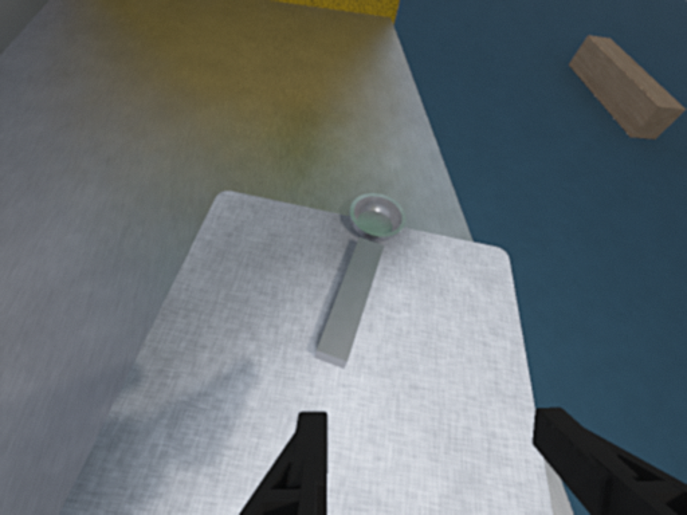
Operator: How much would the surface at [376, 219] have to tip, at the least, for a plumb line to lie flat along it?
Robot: 89°
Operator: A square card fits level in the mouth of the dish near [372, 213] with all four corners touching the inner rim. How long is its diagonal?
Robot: 5.7 cm
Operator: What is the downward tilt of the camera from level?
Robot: 54°
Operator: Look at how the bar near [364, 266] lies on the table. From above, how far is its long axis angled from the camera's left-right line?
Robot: 72°
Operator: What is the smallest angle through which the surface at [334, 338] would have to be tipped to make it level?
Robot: 0°
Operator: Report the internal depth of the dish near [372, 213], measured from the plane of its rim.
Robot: 1.7 cm
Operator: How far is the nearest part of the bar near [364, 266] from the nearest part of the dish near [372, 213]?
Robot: 0.6 cm
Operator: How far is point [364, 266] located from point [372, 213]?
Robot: 9.0 cm
